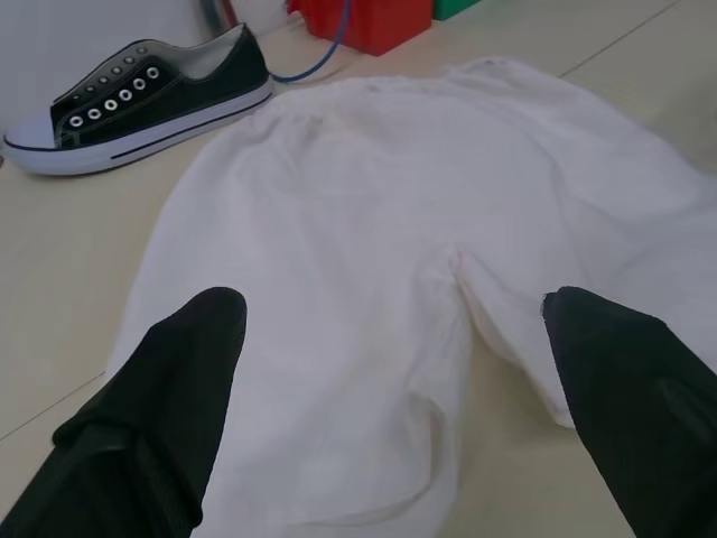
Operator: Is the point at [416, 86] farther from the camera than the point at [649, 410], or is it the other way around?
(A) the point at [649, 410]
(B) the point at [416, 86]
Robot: B
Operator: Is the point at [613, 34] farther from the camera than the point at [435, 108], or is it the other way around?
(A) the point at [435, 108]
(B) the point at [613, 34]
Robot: B
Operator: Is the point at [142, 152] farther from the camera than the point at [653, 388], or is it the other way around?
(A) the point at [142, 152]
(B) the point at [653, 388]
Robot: A
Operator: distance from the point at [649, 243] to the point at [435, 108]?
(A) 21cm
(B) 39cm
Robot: A
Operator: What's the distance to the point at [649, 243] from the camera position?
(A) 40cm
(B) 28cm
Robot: B
